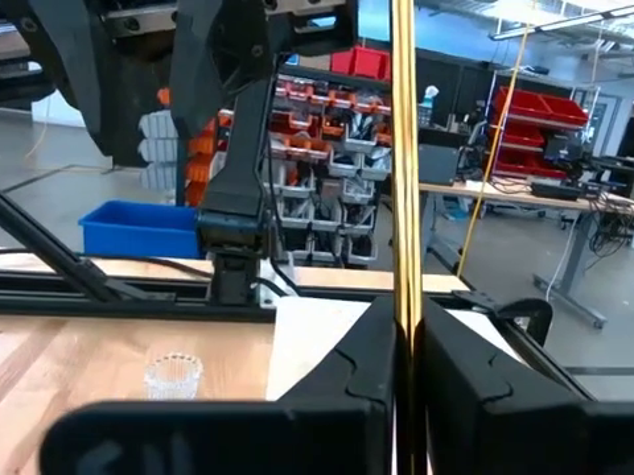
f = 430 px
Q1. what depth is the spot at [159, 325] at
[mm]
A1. ~500 millimeters

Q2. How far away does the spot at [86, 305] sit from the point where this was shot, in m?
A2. ~0.494 meters

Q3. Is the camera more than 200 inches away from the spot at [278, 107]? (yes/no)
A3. no

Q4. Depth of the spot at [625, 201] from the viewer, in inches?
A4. ~96.4 inches

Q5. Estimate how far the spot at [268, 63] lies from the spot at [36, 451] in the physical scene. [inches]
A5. ~12.7 inches

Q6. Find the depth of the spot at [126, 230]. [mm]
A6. ~1997 millimeters

